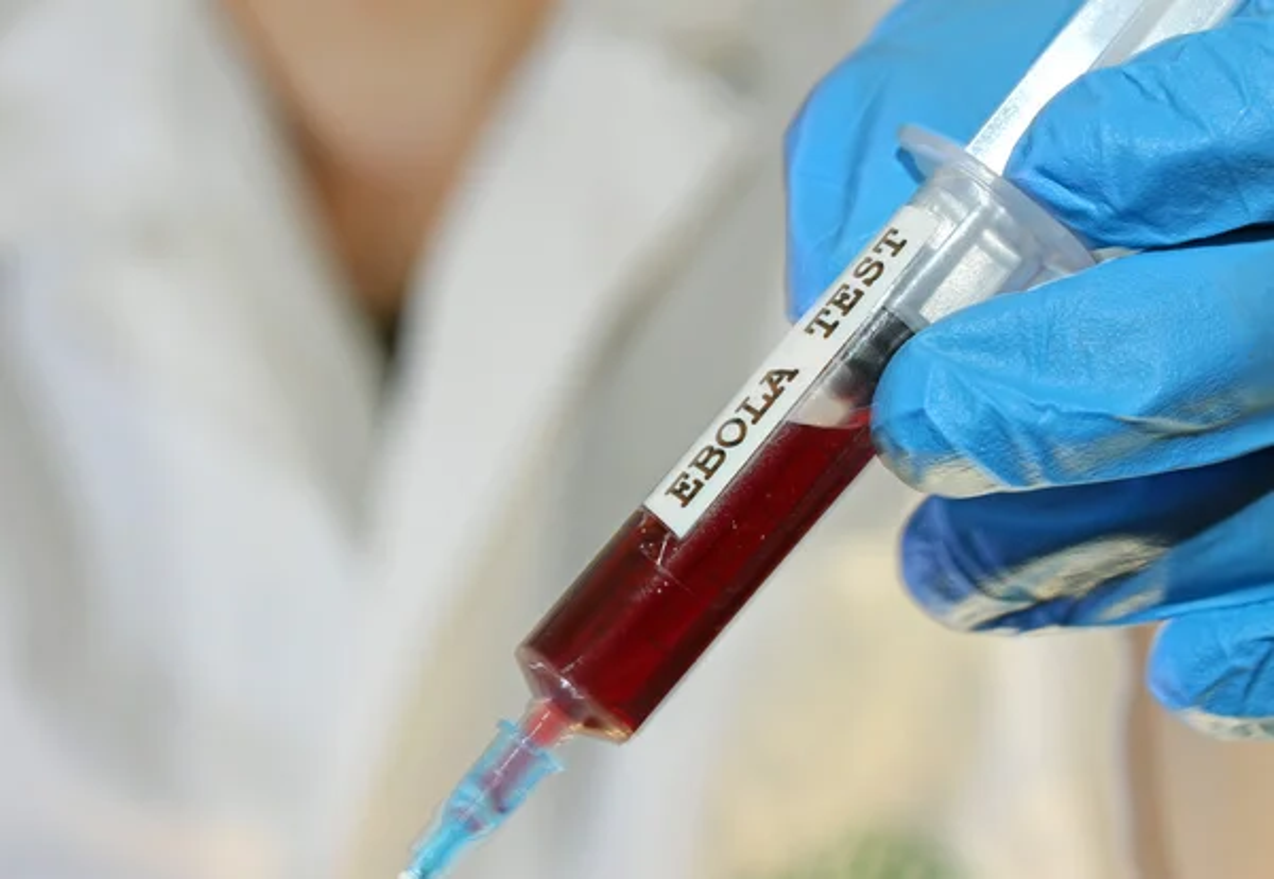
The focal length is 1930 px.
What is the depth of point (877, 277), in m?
0.191
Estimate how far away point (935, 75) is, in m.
0.234
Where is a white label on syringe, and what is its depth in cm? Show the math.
Pixel: (786, 374)
Endpoints: (663, 523), (926, 213)
Size in pixels = sqrt((926 - 663)^2 + (523 - 213)^2) = 407 px
True size ≈ 4.0 cm
Distance = focal length * true size / size in pixels = 1930 * 4.0 / 407 = 19.0 cm
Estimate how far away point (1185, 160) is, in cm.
19.3
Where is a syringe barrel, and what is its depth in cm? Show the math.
Pixel: (782, 446)
Endpoints: (561, 705), (1007, 183)
Size in pixels = sqrt((1007 - 561)^2 + (705 - 183)^2) = 687 px
True size ≈ 6.8 cm
Distance = focal length * true size / size in pixels = 1930 * 6.8 / 687 = 19.1 cm
